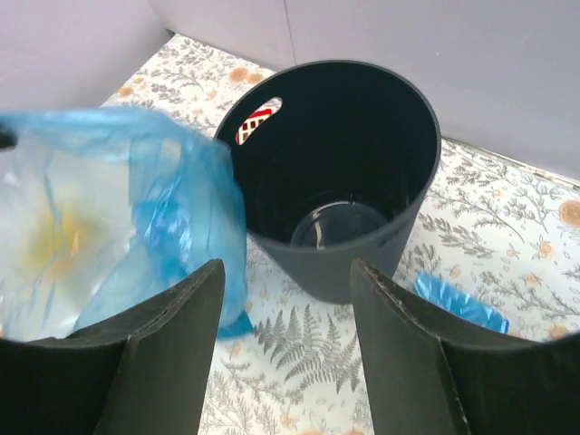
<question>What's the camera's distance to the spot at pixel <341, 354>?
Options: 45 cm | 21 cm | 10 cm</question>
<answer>45 cm</answer>
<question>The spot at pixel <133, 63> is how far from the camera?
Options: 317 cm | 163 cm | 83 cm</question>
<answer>83 cm</answer>
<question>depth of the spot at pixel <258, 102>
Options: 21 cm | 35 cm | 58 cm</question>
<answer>35 cm</answer>
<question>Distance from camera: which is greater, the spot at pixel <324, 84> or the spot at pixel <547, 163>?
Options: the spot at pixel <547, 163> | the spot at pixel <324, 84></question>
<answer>the spot at pixel <547, 163></answer>
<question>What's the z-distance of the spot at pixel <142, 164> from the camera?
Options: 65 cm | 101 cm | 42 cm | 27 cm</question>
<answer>27 cm</answer>
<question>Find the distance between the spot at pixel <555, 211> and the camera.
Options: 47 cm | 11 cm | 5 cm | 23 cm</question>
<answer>47 cm</answer>
